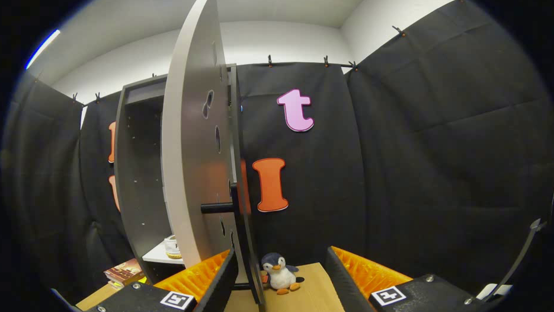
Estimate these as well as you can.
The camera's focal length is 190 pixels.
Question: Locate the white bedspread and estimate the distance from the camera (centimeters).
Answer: I can't answer that: there isn't a white bedspread in the photo.

Question: How much distance lies between point (x=359, y=251) and point (x=437, y=96), point to point? Report lengths in centimeters.
Answer: 98.7 centimeters.

Question: need distance point (x=407, y=172) to point (x=362, y=94)
Report lengths in centimeters.
Answer: 55.8 centimeters.

